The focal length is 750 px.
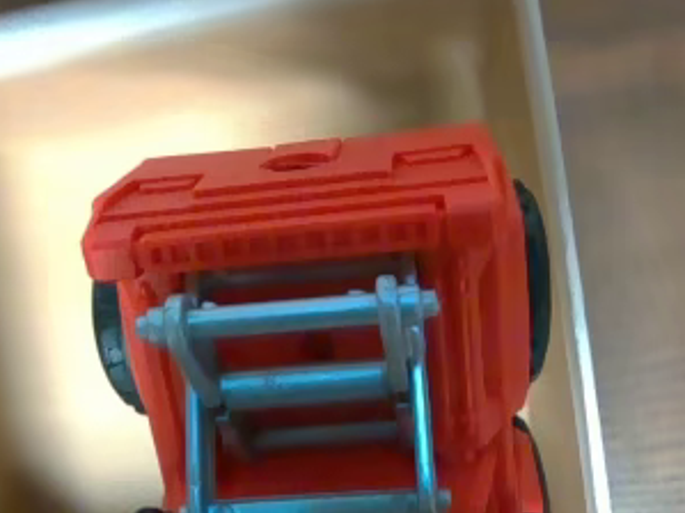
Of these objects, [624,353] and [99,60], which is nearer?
[99,60]

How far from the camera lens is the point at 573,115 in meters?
0.238

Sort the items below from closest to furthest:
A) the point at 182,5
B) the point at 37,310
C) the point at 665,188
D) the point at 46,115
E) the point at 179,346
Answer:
1. the point at 179,346
2. the point at 182,5
3. the point at 46,115
4. the point at 665,188
5. the point at 37,310

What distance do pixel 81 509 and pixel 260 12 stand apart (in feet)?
0.622

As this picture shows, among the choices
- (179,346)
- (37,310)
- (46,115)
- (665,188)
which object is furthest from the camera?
(37,310)

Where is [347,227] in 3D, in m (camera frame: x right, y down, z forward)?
(0.000, -0.003, 0.077)

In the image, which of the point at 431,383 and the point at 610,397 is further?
the point at 610,397

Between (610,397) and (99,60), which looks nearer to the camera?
(99,60)

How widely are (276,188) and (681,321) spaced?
0.631ft

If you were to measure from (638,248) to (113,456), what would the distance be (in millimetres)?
190

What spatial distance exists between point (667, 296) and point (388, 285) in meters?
0.189

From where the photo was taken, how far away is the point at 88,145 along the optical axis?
0.830 feet

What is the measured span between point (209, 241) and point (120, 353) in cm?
2.0

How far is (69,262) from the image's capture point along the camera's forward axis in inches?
10.08

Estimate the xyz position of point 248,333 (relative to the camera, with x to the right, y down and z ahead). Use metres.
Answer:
(-0.010, 0.008, 0.078)

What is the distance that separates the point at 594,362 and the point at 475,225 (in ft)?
0.593

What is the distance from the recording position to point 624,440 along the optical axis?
0.240 m

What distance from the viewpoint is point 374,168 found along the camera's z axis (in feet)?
0.278

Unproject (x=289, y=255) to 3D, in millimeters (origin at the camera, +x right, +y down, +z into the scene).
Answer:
(-6, 0, 78)

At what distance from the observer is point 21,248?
0.257m

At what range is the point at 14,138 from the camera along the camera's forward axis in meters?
0.237

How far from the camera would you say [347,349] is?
0.269ft

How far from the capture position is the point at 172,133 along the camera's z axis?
0.815ft
